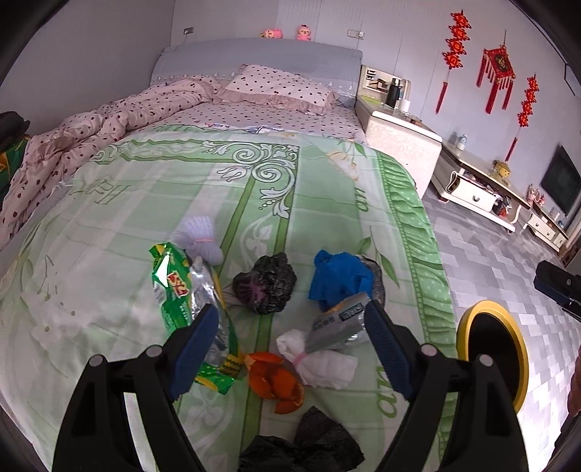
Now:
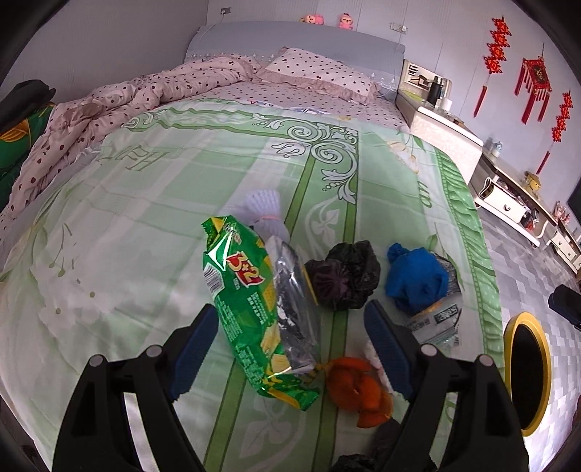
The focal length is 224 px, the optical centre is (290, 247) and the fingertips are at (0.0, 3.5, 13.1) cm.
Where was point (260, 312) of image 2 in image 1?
[187, 317]
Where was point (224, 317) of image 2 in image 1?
[167, 323]
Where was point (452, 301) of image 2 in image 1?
[356, 300]
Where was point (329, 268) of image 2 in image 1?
[249, 278]
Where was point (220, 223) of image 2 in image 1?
[162, 248]
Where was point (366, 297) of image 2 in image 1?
[284, 301]
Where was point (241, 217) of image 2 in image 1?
[180, 242]
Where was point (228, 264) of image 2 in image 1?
[168, 281]
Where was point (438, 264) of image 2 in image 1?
[362, 266]
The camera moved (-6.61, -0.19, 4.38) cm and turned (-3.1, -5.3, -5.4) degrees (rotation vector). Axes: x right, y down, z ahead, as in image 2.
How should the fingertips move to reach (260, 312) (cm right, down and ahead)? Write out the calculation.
Same point in image 1: (187, 317)
Lens distortion: too large to triangulate
Depth: about 16.0 cm
Right of the camera: about -2.2 cm
Down from the camera: about 4.8 cm
Offset = (right, down, depth) - fingertips = (-2.2, 4.8, 16.0) - (0.0, 3.5, 13.1) = (-2.2, 1.3, 2.9) cm
Between the fingers? no
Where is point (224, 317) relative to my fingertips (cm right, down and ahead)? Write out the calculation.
Same point in image 1: (167, 323)
Lens distortion: too large to triangulate
Depth: about 17.8 cm
Right of the camera: about -5.6 cm
Down from the camera: about 6.0 cm
Offset = (right, down, depth) - fingertips = (-5.6, 6.0, 17.8) - (0.0, 3.5, 13.1) = (-5.6, 2.5, 4.7) cm
Between the fingers? no
